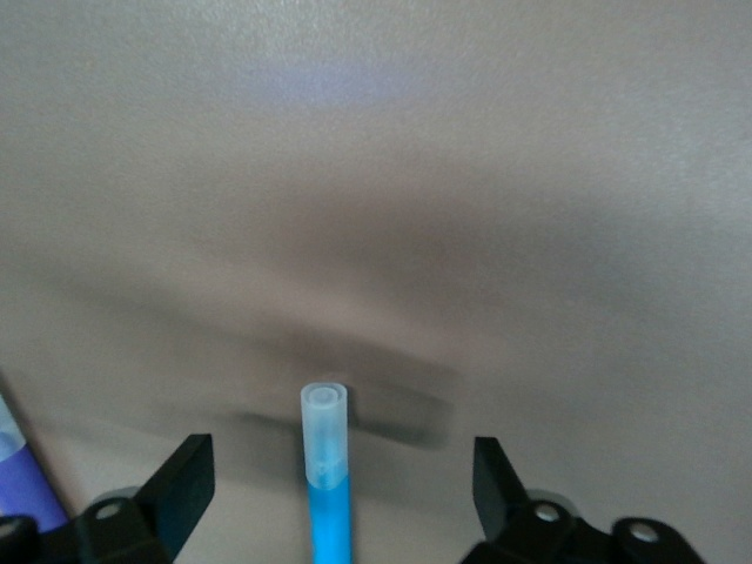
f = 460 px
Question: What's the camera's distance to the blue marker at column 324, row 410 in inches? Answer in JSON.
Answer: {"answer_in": 6.0}

